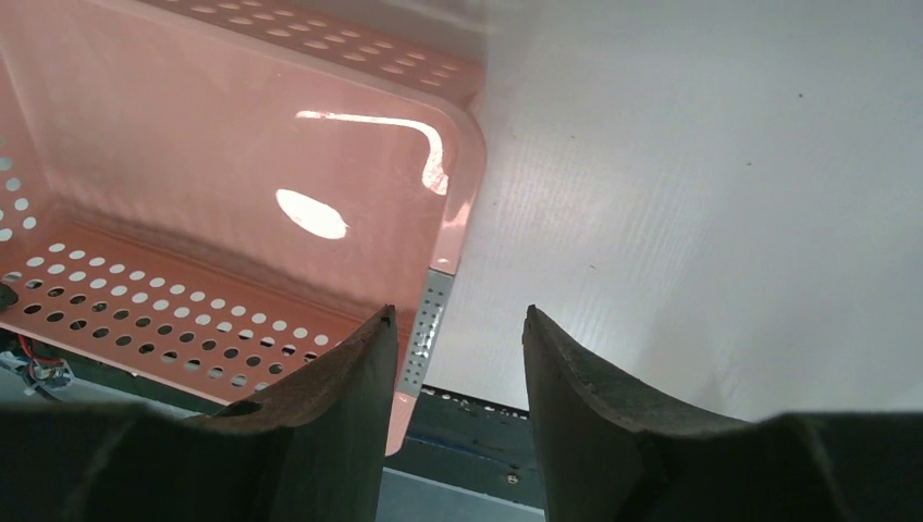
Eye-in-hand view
Compute the distance along the gripper's forward axis from the finger tips to the grey perforated strip at column 425, row 327.
A: 0.043 meters B: 0.025 meters
Answer: B
Follow the gripper's pointing line: does it get within 0.03 meters of the grey perforated strip at column 425, row 327?
A: No B: Yes
Answer: A
